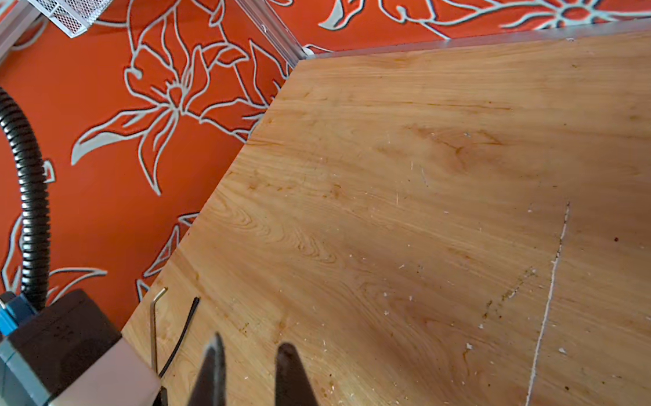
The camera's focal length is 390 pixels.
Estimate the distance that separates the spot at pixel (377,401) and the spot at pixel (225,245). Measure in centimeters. That's roughly 33.3 centimeters.
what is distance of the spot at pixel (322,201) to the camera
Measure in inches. Approximately 22.0 inches.
